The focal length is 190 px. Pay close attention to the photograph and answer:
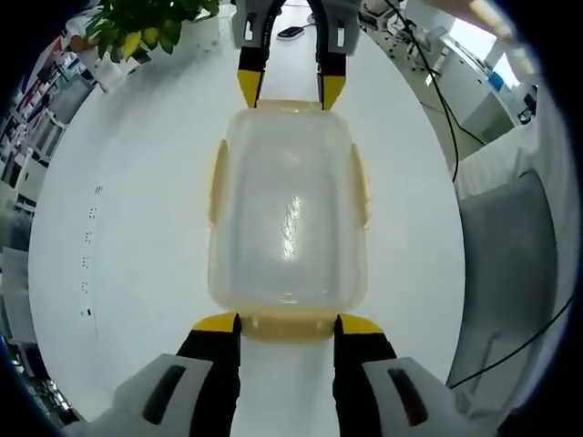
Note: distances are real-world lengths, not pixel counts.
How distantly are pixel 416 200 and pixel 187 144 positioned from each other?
0.323 metres

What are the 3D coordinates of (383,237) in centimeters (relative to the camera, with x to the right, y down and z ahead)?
(11.0, 1.3, 20.0)

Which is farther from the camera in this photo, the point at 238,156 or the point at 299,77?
the point at 299,77

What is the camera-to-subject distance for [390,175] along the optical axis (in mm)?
220

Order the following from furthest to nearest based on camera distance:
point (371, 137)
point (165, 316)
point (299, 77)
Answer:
point (299, 77)
point (371, 137)
point (165, 316)

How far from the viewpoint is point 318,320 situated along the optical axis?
0.105 m

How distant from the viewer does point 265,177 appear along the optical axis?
0.191 metres

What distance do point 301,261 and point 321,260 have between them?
0.017 m

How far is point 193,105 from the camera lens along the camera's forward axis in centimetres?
24.8

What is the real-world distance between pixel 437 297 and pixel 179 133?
1.409 ft

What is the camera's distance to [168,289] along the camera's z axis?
0.590 feet

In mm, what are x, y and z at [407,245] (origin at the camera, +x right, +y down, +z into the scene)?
(144, 23, 198)

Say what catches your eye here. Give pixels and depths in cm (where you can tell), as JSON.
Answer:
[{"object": "black cable", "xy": [441, 100]}, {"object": "potted plant", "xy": [149, 27]}, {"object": "white tabletop", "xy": [137, 227], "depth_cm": 19.6}, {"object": "clear plastic food container", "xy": [290, 224]}, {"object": "side latch", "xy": [217, 182]}]

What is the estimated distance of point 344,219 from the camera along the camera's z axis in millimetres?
183

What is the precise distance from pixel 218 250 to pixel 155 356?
0.559ft

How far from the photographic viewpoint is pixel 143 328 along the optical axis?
0.165m

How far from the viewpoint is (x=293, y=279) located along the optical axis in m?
0.166

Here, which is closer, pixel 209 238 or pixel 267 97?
pixel 209 238
